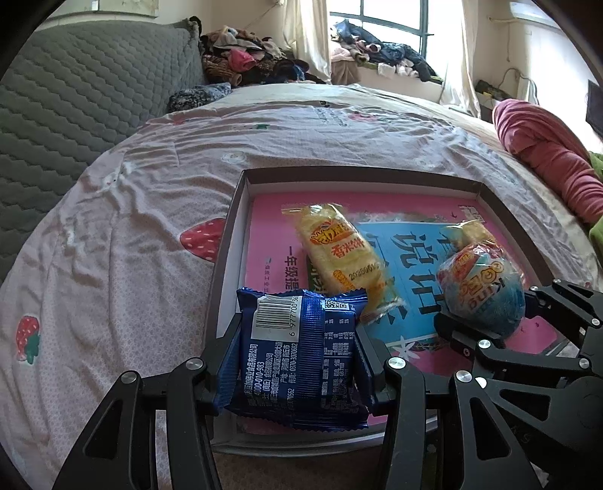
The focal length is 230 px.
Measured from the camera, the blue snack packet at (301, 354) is 93 millimeters away.
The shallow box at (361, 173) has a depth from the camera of 225 millimeters.
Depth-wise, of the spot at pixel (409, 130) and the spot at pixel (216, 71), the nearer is the spot at pixel (409, 130).
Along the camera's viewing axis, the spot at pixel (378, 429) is 96 millimeters out.
